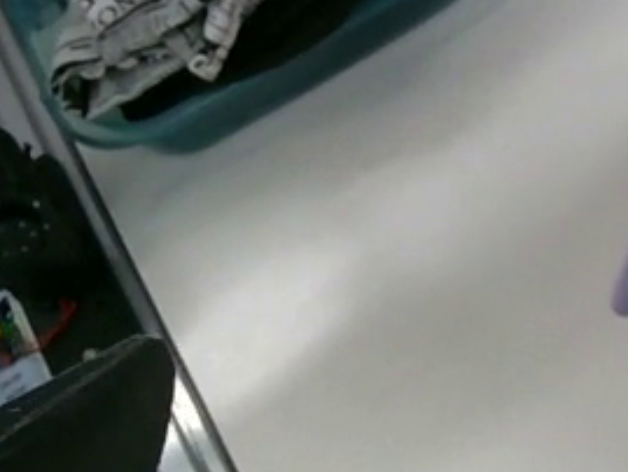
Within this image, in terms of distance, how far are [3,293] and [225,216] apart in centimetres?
18.2

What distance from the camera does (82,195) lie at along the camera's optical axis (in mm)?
749

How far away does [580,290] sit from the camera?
1.922 feet

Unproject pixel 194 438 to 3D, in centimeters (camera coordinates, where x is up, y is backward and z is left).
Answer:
(-13.7, -64.3, 7.9)

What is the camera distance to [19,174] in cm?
62.5

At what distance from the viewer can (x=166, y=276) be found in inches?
27.54

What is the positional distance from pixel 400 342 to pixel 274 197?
0.503 ft

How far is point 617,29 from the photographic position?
0.648 meters

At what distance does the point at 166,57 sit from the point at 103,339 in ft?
0.683

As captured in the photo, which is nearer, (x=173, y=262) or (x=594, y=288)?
(x=594, y=288)

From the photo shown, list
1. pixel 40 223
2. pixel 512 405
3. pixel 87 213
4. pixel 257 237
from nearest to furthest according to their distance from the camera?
pixel 512 405
pixel 40 223
pixel 257 237
pixel 87 213

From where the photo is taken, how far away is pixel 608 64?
2.100ft

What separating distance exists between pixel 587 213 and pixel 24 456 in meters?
0.545

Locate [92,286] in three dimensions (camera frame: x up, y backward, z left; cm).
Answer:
(-3.7, -71.0, 16.1)

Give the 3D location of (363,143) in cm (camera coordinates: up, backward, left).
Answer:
(6.9, -68.5, -3.8)

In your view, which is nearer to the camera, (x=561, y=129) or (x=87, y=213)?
(x=561, y=129)

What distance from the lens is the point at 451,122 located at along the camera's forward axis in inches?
26.20

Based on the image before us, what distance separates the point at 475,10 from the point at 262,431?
350mm

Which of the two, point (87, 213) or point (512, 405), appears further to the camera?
point (87, 213)

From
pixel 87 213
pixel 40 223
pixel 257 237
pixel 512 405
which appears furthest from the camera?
pixel 87 213

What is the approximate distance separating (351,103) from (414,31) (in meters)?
0.076

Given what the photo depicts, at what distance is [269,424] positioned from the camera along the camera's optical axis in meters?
0.629

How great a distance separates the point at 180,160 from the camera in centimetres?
73.6
